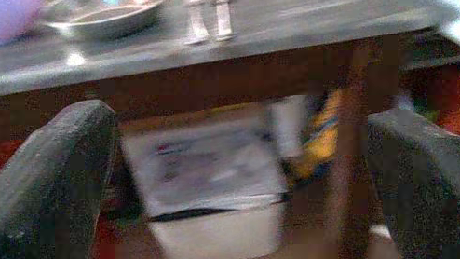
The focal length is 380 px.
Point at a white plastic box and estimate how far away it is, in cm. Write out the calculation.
Pixel: (240, 233)
Endpoints: (144, 204), (282, 176)
Span in pixels = sqrt((282 - 144)**2 + (204 - 176)**2) = 141 px
True span ~ 31.7 cm
Depth = focal length * true span / span in pixels = 380 * 31.7 / 141 = 85.4 cm
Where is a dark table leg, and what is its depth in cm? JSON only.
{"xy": [372, 76], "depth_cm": 45.8}
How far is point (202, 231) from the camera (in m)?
0.89
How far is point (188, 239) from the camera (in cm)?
90.9
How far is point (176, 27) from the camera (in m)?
0.45
